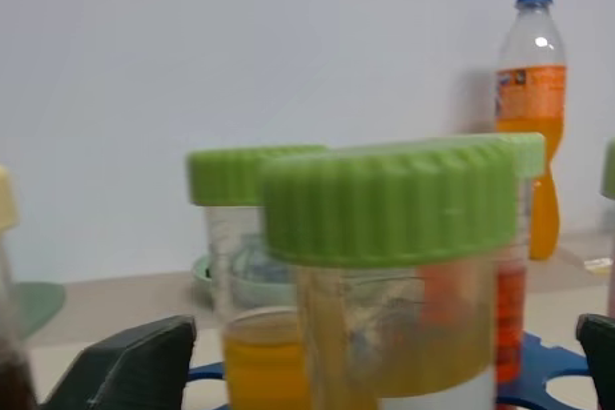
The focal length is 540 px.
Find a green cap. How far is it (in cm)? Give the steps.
Position in the image: (406, 203)
Edge pixels: (265, 217), (517, 194)
Size in the image = sqrt((517 - 265)^2 + (217 - 194)^2) = 253 px
Real size: about 3.0 cm
Depth = focal length * real size / size in the image = 540 * 3.0 / 253 = 6.4 cm
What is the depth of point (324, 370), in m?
0.069
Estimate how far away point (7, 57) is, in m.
0.485
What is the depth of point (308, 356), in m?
0.072
